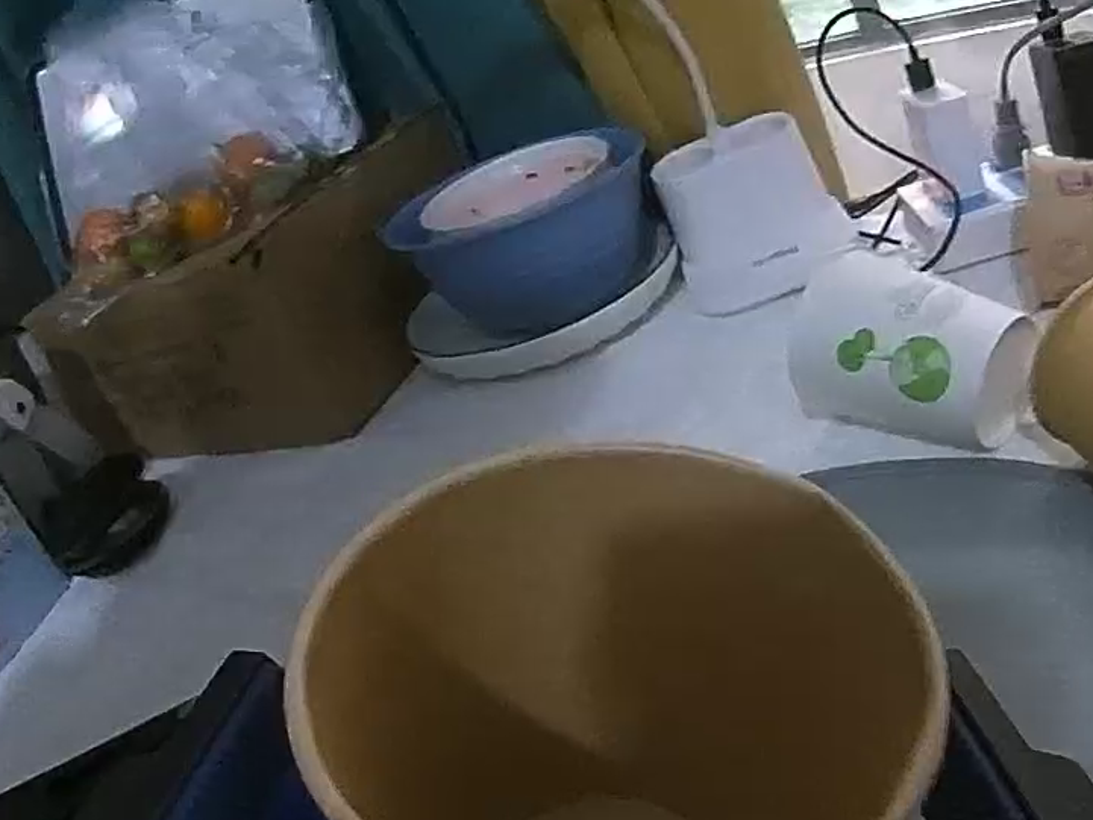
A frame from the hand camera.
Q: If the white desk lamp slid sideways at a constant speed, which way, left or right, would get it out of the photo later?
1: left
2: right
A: 1
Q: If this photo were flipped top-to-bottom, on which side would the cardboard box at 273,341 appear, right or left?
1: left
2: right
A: 1
